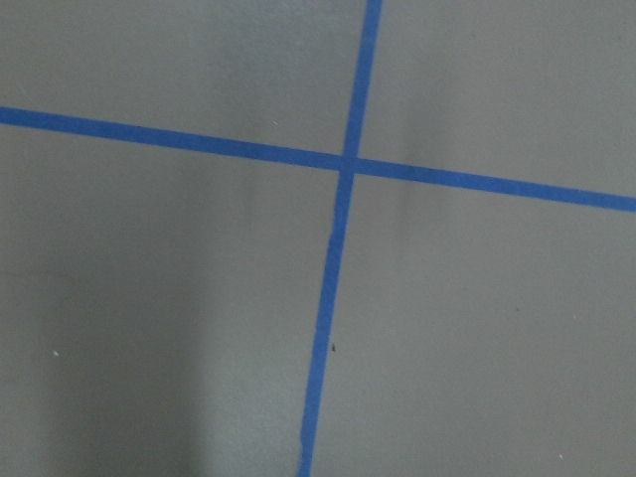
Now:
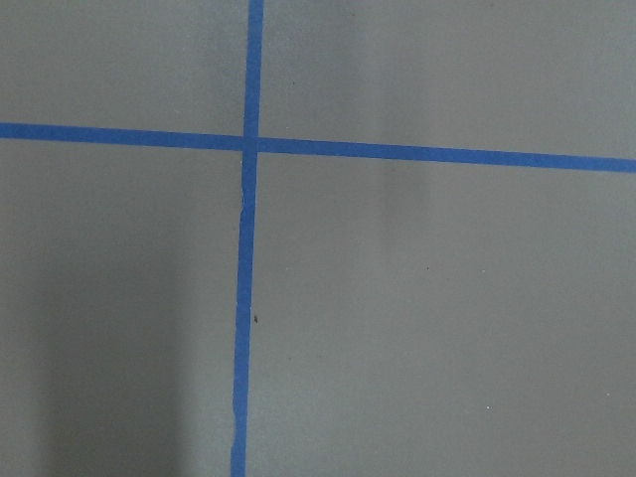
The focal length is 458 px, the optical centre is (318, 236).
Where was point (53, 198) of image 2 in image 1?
[137, 202]
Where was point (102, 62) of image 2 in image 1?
[203, 62]
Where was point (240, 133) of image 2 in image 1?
[340, 152]
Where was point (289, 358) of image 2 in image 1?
[363, 391]
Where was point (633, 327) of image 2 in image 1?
out of view
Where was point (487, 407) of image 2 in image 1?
[558, 460]
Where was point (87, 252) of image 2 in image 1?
[168, 263]
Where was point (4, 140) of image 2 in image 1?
[92, 136]
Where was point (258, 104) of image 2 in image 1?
[360, 123]
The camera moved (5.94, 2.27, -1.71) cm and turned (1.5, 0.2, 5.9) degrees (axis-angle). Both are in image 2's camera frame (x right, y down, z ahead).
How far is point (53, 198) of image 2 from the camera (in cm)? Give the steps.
Same point in image 1: (137, 202)
Lens distortion: small
Corrected for the turn = (137, 202) rotated by (-1.5, -0.2, -5.9) degrees = (133, 233)
Shift in x = 133 − 53 = 80 px
Pixels from centre = 133 − 318 = -185 px
Depth = (focal length × move right − pixels from centre × move ahead) ÷ shift = (458 × 5.94 − (-185) × (-1.71)) ÷ 80 = (2720.52 − 316.35) ÷ 80 = 2404.17 ÷ 80 = 30.1 cm
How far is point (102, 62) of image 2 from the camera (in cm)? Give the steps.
Same point in image 1: (203, 62)
Lens distortion: small
Corrected for the turn = (203, 62) rotated by (-1.5, -0.2, -5.9) degrees = (186, 88)
Shift in x = 186 − 102 = 84 px
Pixels from centre = 186 − 318 = -132 px
Depth = (focal length × move right − pixels from centre × move ahead) ÷ shift = (458 × 5.94 − (-132) × (-1.71)) ÷ 84 = (2720.52 − 225.72) ÷ 84 = 2494.8 ÷ 84 = 29.7 cm
